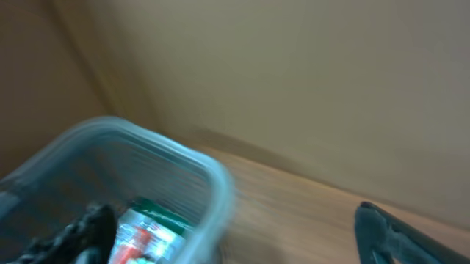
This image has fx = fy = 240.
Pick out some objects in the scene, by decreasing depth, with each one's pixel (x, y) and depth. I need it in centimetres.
green and white package: [167, 228]; 51.8 cm
gray plastic bin: [114, 161]; 47.7 cm

